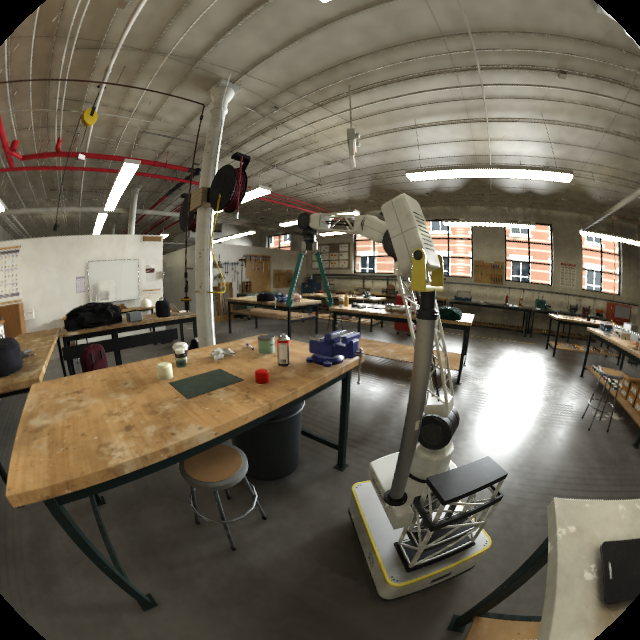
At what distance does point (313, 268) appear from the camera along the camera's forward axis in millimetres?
10745

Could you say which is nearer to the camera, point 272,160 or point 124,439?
point 124,439

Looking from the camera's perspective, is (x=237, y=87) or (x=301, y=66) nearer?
(x=301, y=66)

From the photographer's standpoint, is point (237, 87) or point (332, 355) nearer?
point (332, 355)

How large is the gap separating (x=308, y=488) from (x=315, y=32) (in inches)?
156.63

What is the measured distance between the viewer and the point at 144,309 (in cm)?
440.4

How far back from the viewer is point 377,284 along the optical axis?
29.890 feet

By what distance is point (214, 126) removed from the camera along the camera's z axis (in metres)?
2.21

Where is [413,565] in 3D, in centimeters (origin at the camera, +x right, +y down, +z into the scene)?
(35.0, 92.0, 58.5)

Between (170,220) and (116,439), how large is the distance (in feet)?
36.17

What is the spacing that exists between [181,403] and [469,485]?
3.485 feet

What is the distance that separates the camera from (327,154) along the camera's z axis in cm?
444.0

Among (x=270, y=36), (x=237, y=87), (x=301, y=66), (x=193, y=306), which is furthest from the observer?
(x=193, y=306)

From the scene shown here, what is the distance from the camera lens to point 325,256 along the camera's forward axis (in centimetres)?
1029.8

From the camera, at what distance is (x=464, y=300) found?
268.30 inches

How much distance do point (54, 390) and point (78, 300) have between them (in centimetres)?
456.5

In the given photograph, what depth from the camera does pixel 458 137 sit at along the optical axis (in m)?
3.12

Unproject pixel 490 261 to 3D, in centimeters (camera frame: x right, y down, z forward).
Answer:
(535.0, -183.5, 657.9)

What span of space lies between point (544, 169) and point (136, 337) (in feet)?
18.19

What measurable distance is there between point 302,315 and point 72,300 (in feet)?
16.37

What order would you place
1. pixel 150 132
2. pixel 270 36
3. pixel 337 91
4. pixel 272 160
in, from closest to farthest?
pixel 270 36, pixel 337 91, pixel 150 132, pixel 272 160

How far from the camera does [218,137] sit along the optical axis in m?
2.28

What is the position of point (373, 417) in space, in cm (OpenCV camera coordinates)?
(52.8, 96.3, 234.5)
